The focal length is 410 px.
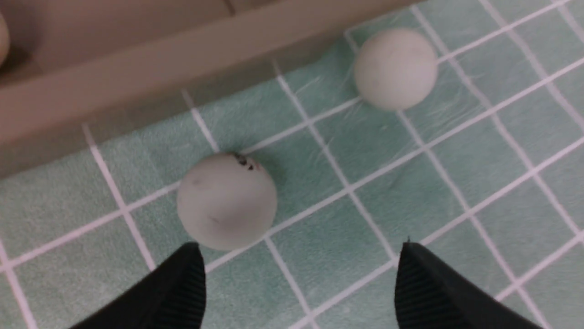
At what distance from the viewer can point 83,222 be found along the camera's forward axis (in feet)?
0.562

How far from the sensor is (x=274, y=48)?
0.116 m

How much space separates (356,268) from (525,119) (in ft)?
0.440

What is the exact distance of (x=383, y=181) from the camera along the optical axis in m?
0.203

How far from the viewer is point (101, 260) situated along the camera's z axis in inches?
6.60

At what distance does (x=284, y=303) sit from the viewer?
6.86 inches

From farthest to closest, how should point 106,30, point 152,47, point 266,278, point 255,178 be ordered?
point 106,30 → point 266,278 → point 255,178 → point 152,47

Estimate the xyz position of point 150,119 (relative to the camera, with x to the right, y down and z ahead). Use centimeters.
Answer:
(-6.5, -2.3, 18.7)

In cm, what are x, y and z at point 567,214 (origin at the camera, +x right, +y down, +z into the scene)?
(14.3, 2.3, 21.5)

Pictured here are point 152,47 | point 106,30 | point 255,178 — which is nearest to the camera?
point 152,47

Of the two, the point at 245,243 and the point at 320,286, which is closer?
the point at 245,243

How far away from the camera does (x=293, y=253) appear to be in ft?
0.598

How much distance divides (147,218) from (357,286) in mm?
96

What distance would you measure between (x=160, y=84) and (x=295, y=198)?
10.1cm

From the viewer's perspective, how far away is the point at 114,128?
7.07 inches

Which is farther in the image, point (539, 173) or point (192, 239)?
point (539, 173)

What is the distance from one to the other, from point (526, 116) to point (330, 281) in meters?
0.149

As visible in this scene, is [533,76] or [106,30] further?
[533,76]

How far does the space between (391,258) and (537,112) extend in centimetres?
12.7

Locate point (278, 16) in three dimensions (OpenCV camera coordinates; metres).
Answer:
(-0.004, -0.044, 0.119)

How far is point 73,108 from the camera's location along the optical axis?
97 millimetres

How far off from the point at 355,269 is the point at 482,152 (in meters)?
0.097

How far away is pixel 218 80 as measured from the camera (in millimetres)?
184
